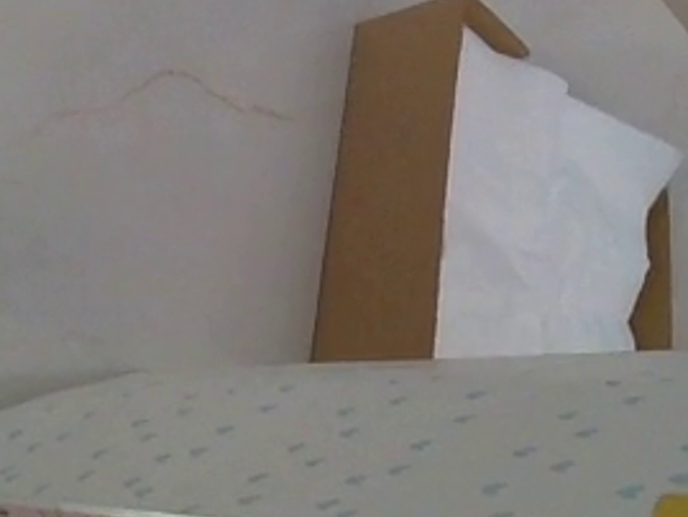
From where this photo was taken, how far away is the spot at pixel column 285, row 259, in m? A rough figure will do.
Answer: Maybe 0.39 m.
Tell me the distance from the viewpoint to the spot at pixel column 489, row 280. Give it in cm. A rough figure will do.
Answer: Close to 42 cm.
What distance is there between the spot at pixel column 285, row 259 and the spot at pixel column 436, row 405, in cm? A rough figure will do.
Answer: Approximately 20 cm.
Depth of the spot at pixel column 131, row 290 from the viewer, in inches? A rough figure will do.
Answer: Close to 13 in.
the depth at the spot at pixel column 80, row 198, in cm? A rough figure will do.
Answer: Around 32 cm.
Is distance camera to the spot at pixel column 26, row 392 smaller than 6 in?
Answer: No.
